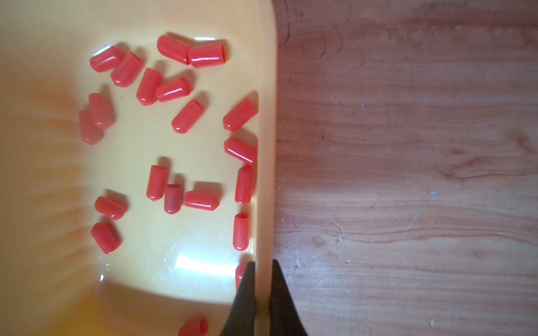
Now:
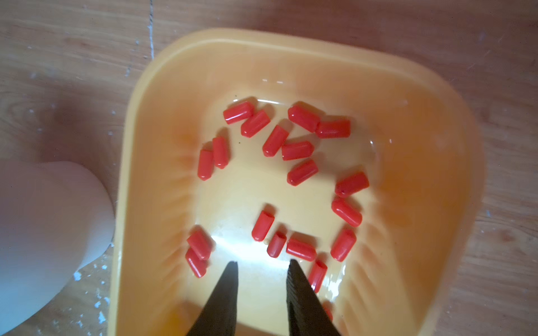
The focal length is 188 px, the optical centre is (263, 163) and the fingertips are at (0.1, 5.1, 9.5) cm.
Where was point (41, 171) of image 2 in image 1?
out of view
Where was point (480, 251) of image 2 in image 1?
[299, 260]
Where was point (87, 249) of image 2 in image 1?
out of view
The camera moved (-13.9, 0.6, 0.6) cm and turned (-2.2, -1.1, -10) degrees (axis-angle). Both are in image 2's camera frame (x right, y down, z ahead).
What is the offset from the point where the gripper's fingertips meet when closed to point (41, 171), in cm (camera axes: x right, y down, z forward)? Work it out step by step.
In image 1: out of view, so can't triangulate
Depth by eye: about 15.2 cm
Right of the camera = (x - centre x) * depth / focal length = (41 - 263) * 15.2 / 188 = -17.9 cm
Down from the camera = (y - centre y) * depth / focal length = (171 - 163) * 15.2 / 188 = 0.6 cm
Offset = (right, down, depth) - fingertips = (-17.9, 0.6, 15.2) - (0.1, 5.1, 9.5) = (-18.0, -4.5, 5.7) cm
Would closing now pinch that exact spot? no
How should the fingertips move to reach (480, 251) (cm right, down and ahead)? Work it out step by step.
In image 1: (299, 260)
Lens distortion: small
Corrected for the turn = (299, 260) rotated by (2.2, 1.1, 10) degrees = (285, 256)
Disparity in x = 285 - 480 = -195 px
Pixels from centre = 285 - 263 = 22 px
Depth = (focal length * move right - pixels from centre * move ahead) / disparity = (188 * (-13.9) - 22 * 0.6) / (-195) = (-2613.2 - 13.2) / (-195) = -2626.4 / (-195) = 13.5 cm
Right of the camera: about 15.6 cm
Down from the camera: about 5.8 cm
Offset = (right, down, depth) - fingertips = (15.6, 5.8, 13.5) - (0.1, 5.1, 9.5) = (15.5, 0.7, 4.0) cm
Would closing now pinch that exact spot? no
